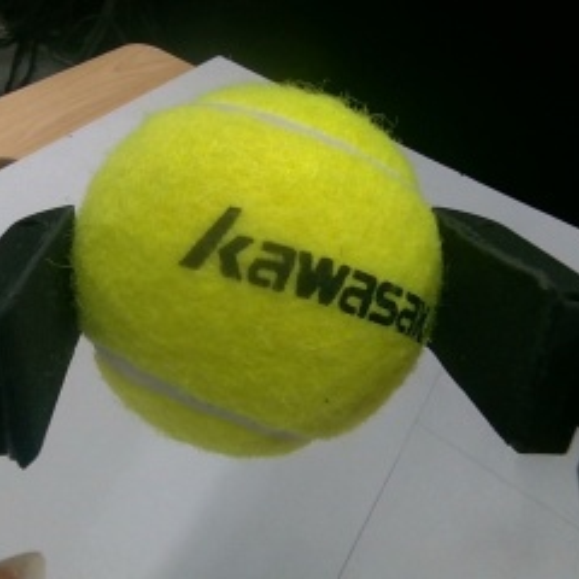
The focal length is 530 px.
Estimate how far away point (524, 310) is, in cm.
7.7
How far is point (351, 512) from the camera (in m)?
0.234
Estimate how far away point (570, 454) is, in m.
0.271
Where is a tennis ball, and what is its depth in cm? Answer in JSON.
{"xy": [256, 247], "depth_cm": 6.3}
